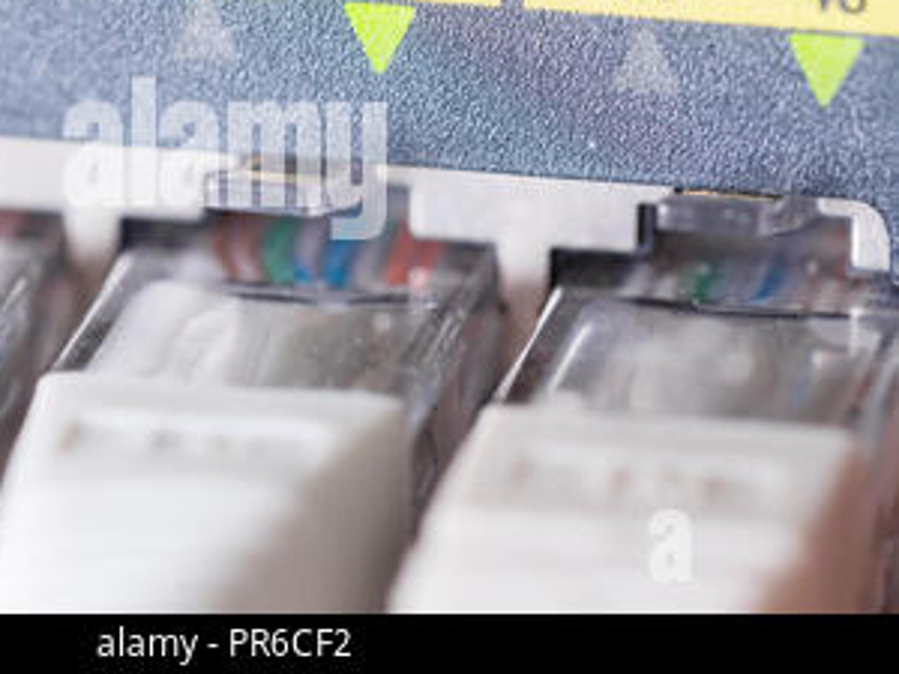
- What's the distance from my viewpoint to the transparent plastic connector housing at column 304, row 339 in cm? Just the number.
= 11
